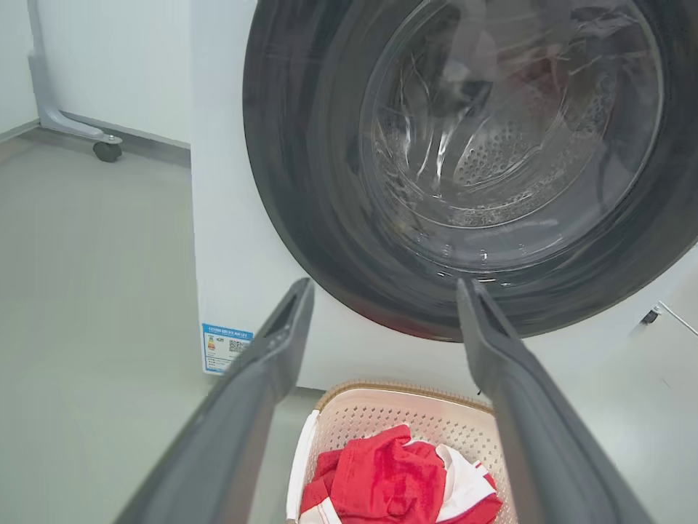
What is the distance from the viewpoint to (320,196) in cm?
36.5

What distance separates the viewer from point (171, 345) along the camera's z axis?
645mm

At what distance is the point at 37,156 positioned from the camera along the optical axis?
40.00 inches

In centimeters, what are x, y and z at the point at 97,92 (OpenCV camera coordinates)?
(-70.9, -47.8, 105.7)

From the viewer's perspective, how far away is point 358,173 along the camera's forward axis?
0.367m

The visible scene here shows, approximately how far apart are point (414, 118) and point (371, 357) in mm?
337

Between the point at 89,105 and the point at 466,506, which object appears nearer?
the point at 466,506

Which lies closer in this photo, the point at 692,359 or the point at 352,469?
the point at 352,469

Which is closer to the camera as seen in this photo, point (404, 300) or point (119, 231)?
point (404, 300)

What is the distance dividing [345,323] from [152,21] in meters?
0.939

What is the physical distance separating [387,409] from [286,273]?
245mm

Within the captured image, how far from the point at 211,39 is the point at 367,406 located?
450mm

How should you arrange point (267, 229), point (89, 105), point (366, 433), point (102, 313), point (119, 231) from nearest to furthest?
point (267, 229) → point (366, 433) → point (102, 313) → point (119, 231) → point (89, 105)

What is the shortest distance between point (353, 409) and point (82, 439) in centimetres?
37.5

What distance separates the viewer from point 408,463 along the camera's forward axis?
1.511ft

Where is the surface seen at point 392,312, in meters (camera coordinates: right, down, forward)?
(0.054, 0.061, 0.425)

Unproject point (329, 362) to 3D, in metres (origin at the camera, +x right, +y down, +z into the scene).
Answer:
(-0.029, 0.152, 0.540)

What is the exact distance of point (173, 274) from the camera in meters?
0.780

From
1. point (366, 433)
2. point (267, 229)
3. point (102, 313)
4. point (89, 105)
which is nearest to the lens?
point (267, 229)

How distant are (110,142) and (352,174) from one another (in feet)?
3.361

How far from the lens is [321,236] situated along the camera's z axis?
15.11 inches

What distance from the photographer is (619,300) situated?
0.415 m

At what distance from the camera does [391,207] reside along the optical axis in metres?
0.395
